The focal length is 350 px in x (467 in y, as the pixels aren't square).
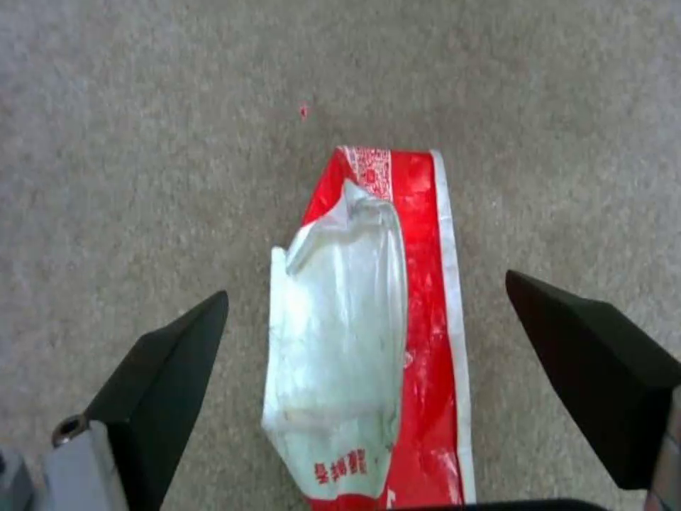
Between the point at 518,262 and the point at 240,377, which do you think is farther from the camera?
the point at 518,262

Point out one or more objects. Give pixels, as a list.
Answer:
- red-and-white crushed packet [369, 327]

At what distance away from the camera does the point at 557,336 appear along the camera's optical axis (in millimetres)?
100

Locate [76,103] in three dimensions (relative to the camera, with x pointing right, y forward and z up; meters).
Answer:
(-0.144, 0.190, 0.061)

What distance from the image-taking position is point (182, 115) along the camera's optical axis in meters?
0.196

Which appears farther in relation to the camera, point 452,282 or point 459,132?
point 459,132

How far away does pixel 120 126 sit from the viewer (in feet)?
0.624

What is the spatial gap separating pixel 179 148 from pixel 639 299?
0.280 meters

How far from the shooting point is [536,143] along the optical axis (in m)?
0.223

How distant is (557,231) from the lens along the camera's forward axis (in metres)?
0.214

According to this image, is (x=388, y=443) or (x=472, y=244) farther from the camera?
(x=472, y=244)

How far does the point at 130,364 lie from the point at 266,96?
149 millimetres

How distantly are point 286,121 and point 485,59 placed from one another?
13.4 centimetres

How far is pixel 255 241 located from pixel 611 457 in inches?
6.23

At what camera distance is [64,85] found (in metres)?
0.191

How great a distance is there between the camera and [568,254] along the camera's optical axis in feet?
0.694

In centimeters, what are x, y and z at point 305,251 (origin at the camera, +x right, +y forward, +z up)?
(-1.7, 17.1, 0.0)

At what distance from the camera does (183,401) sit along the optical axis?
92 mm
